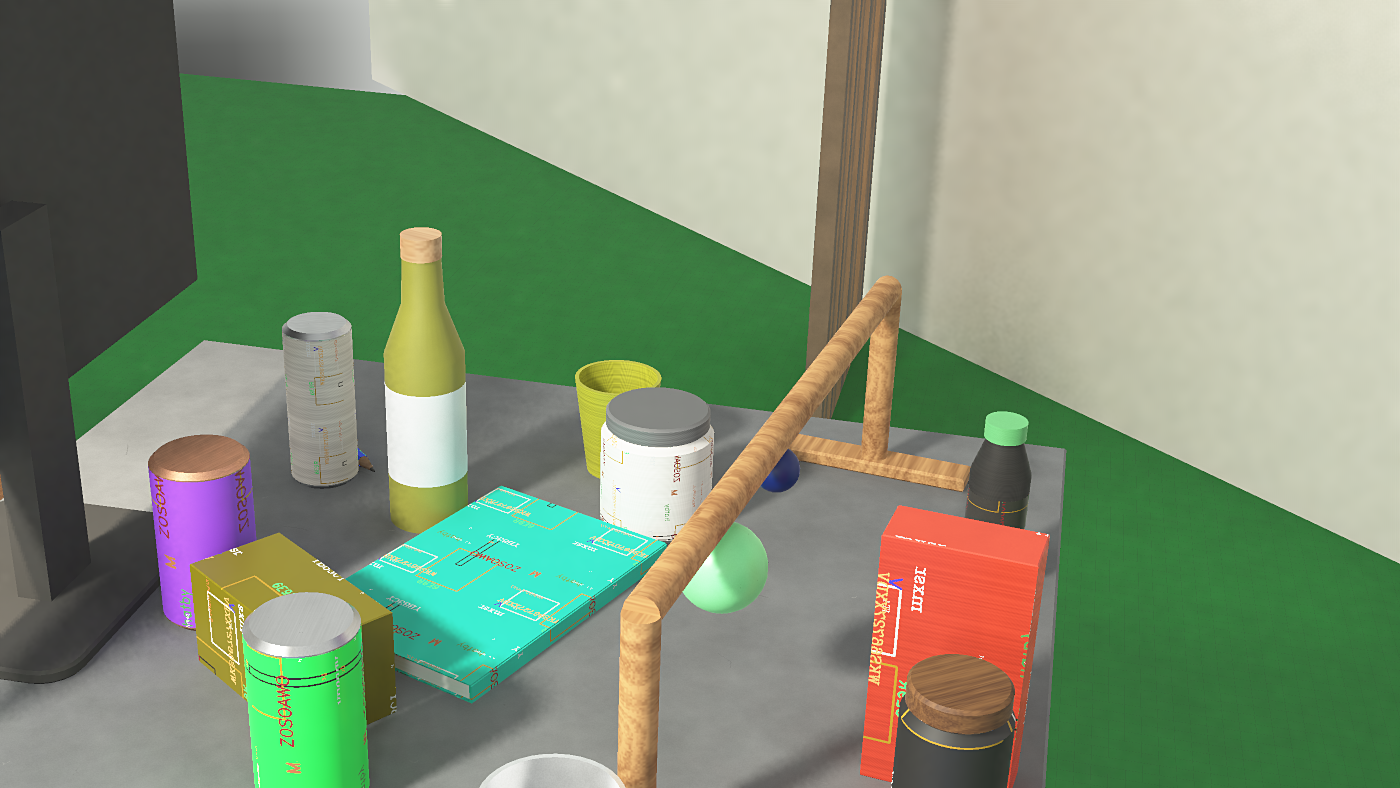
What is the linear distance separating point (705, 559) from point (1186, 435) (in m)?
2.600

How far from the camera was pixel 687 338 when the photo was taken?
3911 millimetres

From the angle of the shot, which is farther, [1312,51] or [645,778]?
[1312,51]

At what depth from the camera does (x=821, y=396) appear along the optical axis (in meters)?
1.188

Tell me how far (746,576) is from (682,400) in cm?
31.5

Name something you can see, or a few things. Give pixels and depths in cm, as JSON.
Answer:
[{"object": "jar", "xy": [655, 460], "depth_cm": 128.6}]

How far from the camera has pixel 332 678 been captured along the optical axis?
3.179 ft

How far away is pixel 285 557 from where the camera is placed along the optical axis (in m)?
1.135

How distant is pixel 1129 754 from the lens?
8.322ft

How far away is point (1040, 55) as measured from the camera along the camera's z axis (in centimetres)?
349.0

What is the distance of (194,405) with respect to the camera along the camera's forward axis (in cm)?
151.5

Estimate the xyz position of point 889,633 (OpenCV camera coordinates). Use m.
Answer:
(0.112, 0.141, 1.023)

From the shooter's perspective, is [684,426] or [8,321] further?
[684,426]

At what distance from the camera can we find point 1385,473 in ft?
10.068

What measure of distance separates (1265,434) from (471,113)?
9.618ft

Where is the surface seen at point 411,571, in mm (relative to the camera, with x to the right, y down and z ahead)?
(-207, 127, 1245)

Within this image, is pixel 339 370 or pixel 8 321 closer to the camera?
pixel 8 321

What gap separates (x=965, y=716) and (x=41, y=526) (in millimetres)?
654
